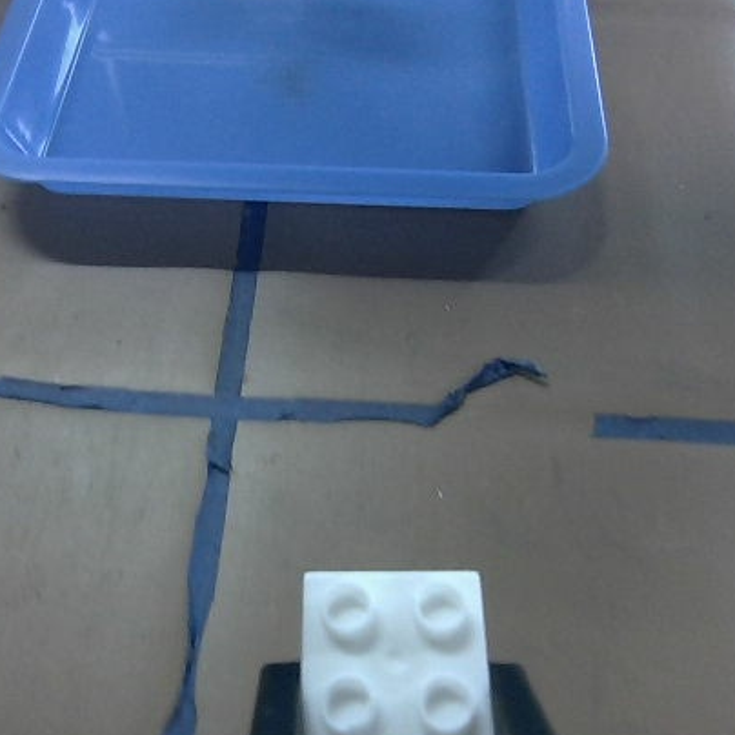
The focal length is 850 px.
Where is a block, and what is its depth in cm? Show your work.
Position in the image: (395, 686)
Edges: (302, 674), (488, 674)
Size in the image = 488 - 302 = 186 px
Actual size ≈ 3.1 cm
Distance from the camera = focal length * actual size / size in the image = 850 * 3.1 / 186 = 14.2 cm
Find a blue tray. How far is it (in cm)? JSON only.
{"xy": [344, 90], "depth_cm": 40.3}
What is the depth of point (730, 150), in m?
0.380
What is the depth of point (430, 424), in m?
0.308
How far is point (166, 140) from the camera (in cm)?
38.6
